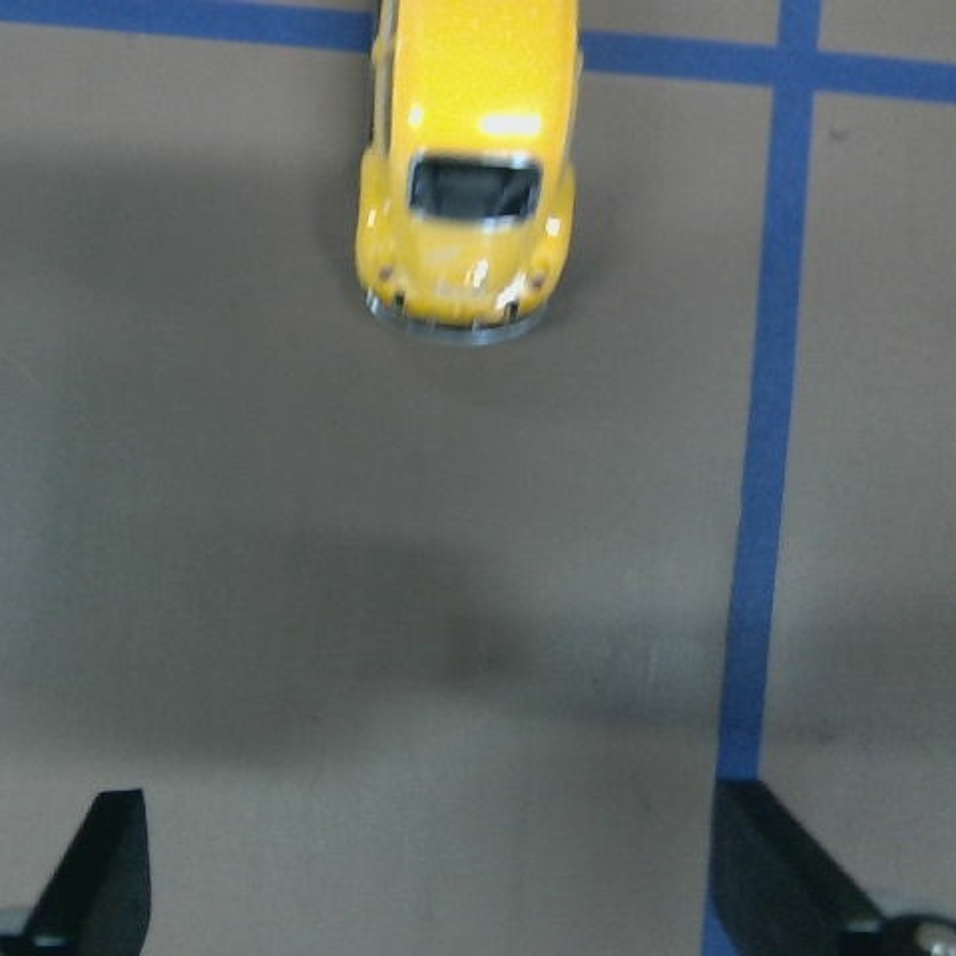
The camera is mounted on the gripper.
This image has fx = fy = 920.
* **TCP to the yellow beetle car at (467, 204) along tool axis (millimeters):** 29
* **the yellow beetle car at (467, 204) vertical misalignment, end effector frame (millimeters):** up: 108
